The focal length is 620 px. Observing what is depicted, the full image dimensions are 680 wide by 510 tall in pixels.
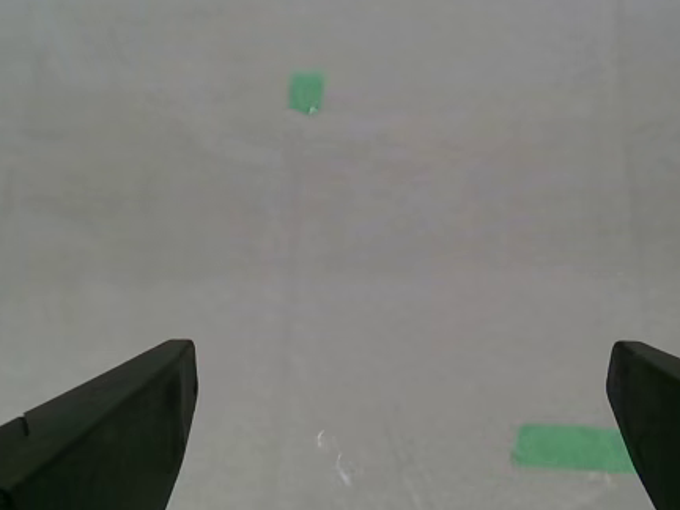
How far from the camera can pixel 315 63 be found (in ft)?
1.162

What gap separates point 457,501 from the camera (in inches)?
10.64

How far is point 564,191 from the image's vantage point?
0.313 meters

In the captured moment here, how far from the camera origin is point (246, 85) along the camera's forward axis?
354mm

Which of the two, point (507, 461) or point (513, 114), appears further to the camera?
point (513, 114)

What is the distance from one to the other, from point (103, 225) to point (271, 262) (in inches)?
3.79

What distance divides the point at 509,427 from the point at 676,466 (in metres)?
0.201

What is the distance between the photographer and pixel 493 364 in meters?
0.289

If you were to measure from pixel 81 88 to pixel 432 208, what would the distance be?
0.219 m

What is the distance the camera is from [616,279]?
29.6 centimetres

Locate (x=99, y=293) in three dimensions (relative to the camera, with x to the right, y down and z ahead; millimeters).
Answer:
(-125, 20, 320)

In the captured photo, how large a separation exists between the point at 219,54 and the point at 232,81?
0.021m

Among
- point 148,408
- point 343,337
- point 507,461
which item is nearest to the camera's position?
point 148,408

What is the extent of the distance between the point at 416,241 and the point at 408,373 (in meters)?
0.067

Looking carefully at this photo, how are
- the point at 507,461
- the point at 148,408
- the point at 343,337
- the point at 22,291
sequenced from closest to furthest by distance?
the point at 148,408 < the point at 507,461 < the point at 343,337 < the point at 22,291

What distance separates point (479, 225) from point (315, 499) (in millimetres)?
154

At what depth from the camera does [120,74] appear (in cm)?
36.6

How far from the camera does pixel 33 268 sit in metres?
0.329

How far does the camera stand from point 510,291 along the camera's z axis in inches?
11.77

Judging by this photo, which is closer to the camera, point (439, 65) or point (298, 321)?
point (298, 321)

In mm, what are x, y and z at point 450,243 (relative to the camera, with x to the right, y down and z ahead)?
(56, -6, 310)

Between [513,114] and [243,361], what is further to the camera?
[513,114]

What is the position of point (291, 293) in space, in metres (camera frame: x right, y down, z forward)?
(-0.024, 0.019, 0.310)
